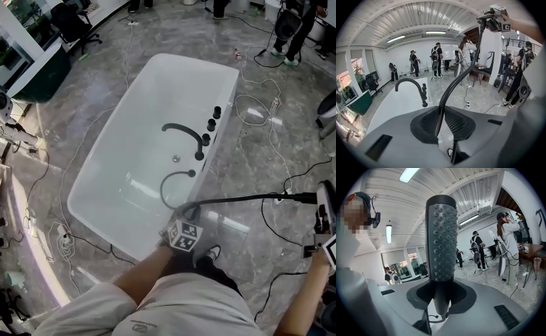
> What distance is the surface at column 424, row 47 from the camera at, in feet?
10.3 ft.
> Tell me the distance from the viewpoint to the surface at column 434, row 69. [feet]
7.1 ft.
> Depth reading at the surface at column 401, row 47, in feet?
8.7 ft.
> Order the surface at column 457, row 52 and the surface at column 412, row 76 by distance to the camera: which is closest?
The surface at column 457, row 52.
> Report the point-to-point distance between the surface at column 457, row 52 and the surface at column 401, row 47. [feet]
13.4 ft.
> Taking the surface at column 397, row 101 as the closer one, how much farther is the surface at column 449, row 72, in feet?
8.0 ft.
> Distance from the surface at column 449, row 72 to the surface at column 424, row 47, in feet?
8.8 ft.
